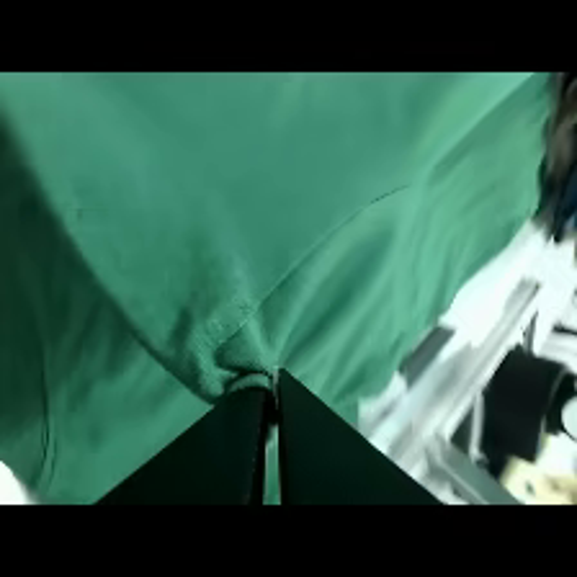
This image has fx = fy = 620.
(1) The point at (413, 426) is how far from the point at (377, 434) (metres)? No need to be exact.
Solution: About 0.10 m, straight-line.
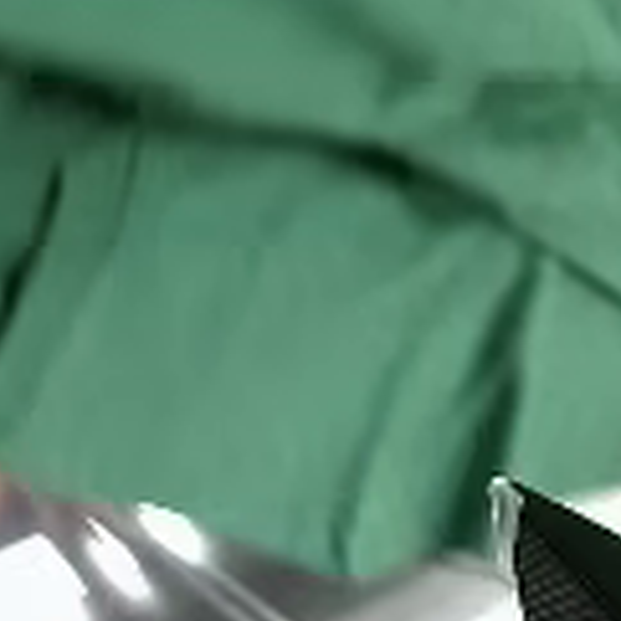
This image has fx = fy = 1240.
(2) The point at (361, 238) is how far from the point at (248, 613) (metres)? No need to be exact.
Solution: About 0.14 m, straight-line.
